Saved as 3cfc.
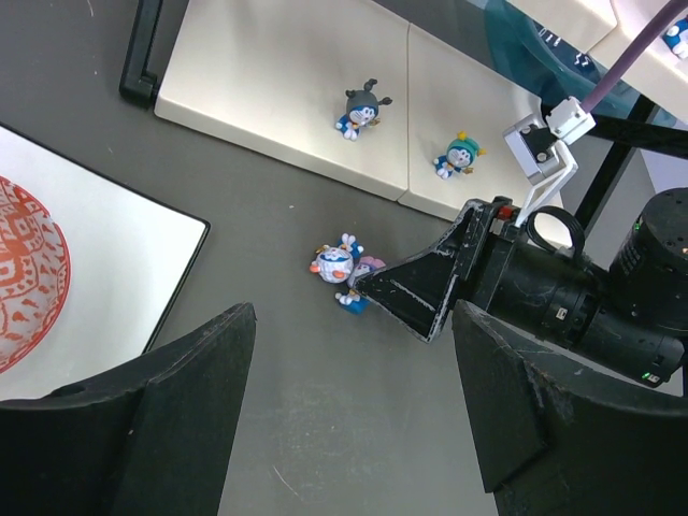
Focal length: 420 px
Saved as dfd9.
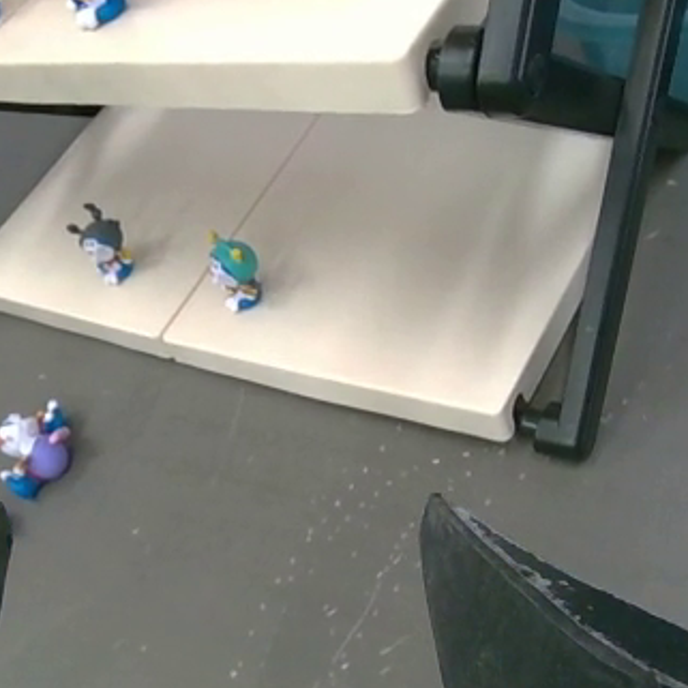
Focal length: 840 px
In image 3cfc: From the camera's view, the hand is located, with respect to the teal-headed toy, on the left.
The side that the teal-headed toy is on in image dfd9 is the left.
